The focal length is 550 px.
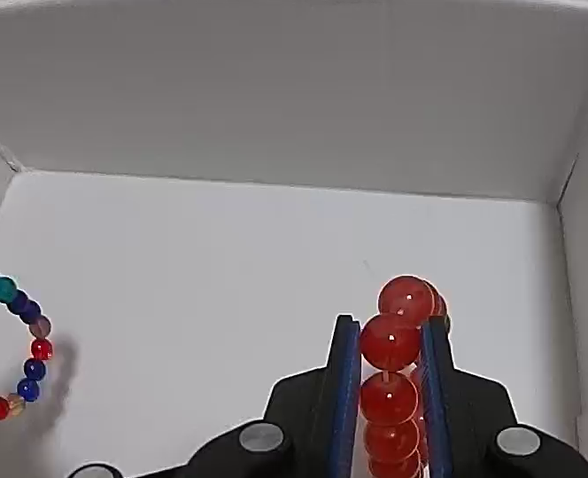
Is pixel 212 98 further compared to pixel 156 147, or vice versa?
pixel 156 147

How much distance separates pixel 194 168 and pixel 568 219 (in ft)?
0.62

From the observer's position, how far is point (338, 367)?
10.0 centimetres

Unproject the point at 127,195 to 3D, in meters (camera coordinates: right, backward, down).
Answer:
(-0.093, -0.293, -0.023)

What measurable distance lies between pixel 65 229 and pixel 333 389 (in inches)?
9.37

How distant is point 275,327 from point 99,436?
0.313 ft

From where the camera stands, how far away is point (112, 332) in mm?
249

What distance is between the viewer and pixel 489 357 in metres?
0.22

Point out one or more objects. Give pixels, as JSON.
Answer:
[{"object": "red bead bracelet", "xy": [391, 389]}]

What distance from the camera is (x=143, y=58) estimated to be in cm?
22.5

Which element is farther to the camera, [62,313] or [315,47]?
[62,313]

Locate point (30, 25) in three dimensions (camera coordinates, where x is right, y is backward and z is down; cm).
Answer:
(-12.5, -21.6, -9.3)

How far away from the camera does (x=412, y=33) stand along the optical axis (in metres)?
0.19

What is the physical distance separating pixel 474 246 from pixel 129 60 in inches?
7.12

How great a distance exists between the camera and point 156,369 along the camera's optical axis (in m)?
0.24

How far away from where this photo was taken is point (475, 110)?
21.6 cm

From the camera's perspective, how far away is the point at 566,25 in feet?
0.56

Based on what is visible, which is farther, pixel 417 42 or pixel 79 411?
pixel 79 411
